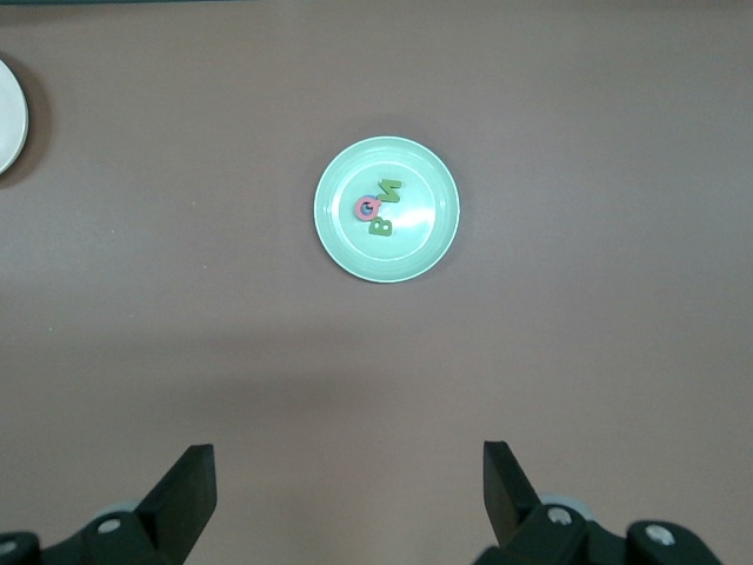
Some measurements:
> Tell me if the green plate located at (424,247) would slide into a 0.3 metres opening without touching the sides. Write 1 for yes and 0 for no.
1
